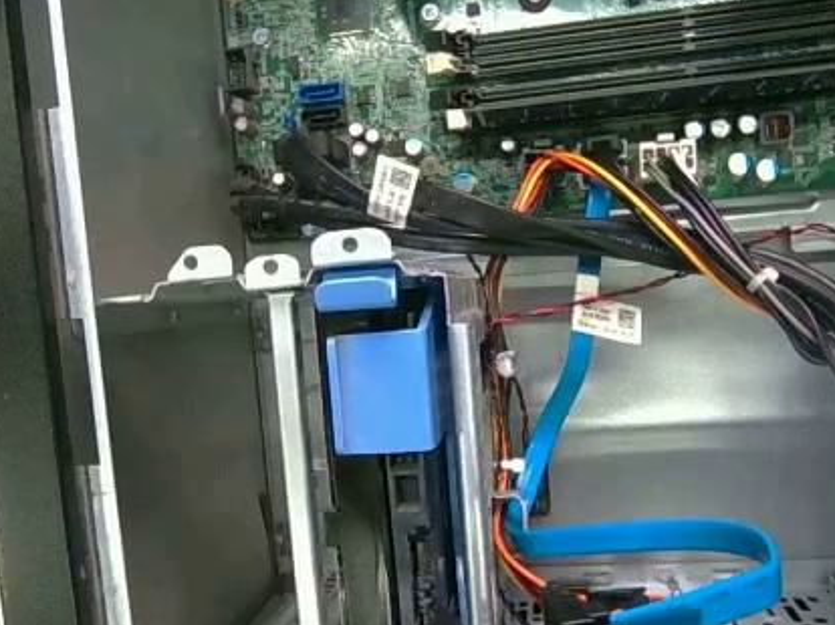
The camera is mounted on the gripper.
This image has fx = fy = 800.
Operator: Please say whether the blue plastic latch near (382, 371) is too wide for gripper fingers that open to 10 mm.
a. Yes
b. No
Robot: a. Yes
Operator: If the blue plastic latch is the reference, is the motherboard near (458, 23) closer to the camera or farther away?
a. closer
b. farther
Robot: b. farther
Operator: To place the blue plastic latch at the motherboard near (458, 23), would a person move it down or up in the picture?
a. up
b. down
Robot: a. up
